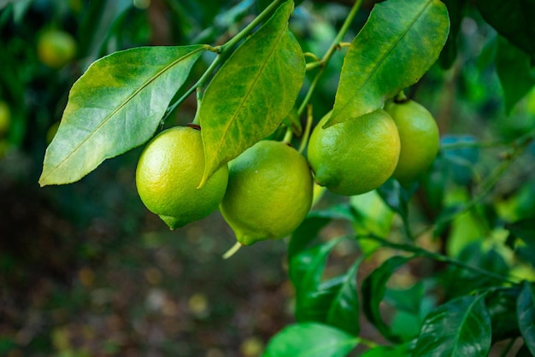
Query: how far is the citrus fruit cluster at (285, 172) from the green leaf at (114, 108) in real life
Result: Approximately 10.8 centimetres.
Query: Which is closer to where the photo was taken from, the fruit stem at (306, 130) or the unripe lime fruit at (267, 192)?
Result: The unripe lime fruit, I think.
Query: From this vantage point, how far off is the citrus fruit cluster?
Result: I'd estimate 47.7 centimetres.
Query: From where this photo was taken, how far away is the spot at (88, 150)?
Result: About 44.6 centimetres from the camera.
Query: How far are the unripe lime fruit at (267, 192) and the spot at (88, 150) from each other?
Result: Estimated: 10.7 centimetres.
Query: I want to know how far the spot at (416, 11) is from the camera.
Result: Around 46.1 centimetres.
